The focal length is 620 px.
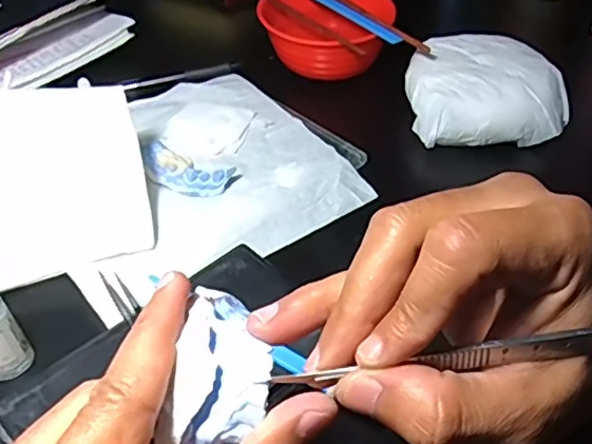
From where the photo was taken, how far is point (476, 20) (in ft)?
2.408

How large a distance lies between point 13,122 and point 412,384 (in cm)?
30.2

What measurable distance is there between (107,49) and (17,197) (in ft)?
0.713

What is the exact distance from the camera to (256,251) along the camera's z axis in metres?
0.388

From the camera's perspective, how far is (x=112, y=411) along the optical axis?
0.167m

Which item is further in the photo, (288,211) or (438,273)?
(288,211)

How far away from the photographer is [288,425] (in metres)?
0.181

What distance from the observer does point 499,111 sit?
43.3 cm

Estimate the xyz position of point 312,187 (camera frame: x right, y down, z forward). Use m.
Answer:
(0.012, -0.023, 0.418)

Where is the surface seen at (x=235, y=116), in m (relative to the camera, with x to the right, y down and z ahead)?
(-0.043, -0.078, 0.472)

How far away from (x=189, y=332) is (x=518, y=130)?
13.11 inches

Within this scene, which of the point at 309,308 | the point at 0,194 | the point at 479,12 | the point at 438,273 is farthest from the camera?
the point at 479,12

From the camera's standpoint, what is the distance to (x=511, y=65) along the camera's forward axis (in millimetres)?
456

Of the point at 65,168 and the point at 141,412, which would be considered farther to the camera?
the point at 65,168

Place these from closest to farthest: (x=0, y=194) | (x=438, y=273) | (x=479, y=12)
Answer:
(x=438, y=273), (x=0, y=194), (x=479, y=12)

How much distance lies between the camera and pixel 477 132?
44.0cm

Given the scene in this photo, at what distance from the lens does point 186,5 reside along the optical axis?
2.092 ft

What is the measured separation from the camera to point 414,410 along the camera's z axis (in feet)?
0.560

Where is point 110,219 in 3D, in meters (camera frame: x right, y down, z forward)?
(-0.107, -0.001, 0.381)

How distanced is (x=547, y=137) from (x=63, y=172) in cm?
32.9

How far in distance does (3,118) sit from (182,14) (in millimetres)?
302

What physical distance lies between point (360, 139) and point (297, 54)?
0.086 m

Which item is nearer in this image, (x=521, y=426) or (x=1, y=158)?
(x=521, y=426)
